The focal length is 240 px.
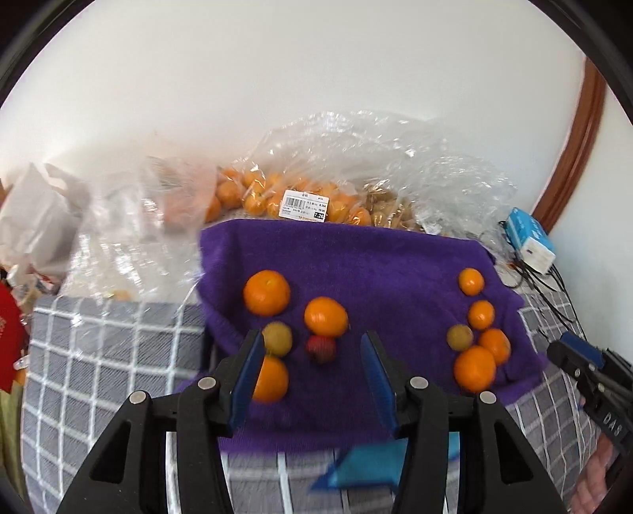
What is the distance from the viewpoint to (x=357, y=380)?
0.182m

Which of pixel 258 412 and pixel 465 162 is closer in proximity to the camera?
pixel 258 412

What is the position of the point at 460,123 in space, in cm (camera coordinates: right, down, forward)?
(25.4, -26.1, 30.1)

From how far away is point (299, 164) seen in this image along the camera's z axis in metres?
0.295

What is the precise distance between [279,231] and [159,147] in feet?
0.898

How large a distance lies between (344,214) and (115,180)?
28.8cm

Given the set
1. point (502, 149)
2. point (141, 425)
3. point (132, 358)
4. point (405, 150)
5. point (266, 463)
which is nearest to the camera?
point (141, 425)

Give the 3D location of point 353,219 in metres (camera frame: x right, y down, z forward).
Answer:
(0.051, -0.070, 0.303)

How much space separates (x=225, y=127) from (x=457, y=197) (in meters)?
0.377

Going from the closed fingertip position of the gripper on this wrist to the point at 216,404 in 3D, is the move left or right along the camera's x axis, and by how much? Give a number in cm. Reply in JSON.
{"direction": "left", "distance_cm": 3.1}

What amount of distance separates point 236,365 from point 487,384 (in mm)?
212

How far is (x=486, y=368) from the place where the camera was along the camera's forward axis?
0.164m

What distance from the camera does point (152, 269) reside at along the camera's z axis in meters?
0.199

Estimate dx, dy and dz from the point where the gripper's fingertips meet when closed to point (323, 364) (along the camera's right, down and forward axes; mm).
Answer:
(9, 38, 56)

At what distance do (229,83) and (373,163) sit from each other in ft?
0.790

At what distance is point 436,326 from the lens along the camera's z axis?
22.6 cm

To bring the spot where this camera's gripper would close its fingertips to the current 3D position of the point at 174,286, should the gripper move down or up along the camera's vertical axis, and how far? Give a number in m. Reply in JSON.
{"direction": "up", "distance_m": 0.024}

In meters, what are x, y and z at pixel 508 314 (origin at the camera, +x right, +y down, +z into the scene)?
(0.235, 0.048, 0.219)

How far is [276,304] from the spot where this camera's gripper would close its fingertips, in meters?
0.074

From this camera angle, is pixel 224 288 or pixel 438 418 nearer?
pixel 438 418

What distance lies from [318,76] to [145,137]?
0.284m

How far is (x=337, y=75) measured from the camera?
25.3cm

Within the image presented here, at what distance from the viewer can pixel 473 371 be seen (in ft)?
0.545

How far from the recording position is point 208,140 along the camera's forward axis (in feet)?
1.007

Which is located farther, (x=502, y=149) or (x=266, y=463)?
(x=502, y=149)

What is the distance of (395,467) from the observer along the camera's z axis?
0.139 m

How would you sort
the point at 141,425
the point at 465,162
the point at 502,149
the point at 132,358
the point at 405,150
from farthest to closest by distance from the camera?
the point at 502,149, the point at 465,162, the point at 405,150, the point at 132,358, the point at 141,425
